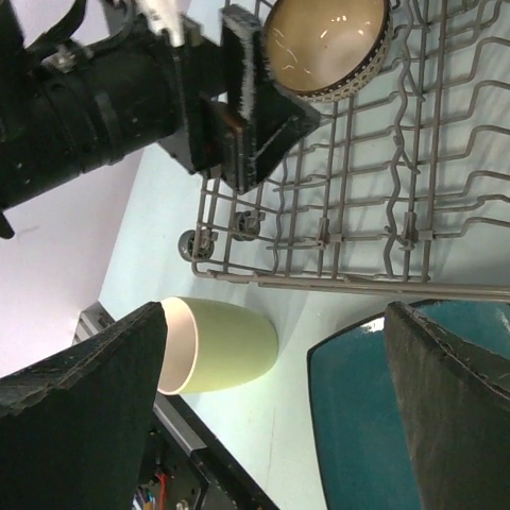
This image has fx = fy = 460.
- Horizontal direction for moving the yellow mug to the brown bowl near (325, 43)? (left/right)
= right
- Should the gripper move right or left so that it ends up farther from the teal plate near (359, 409)?
= left
- For moving the teal plate near (359, 409) to the brown bowl near (325, 43), state the direction in the image: up or down.
= up
- For moving the yellow mug to the brown bowl near (325, 43), state the direction in the image: up or down.
= up
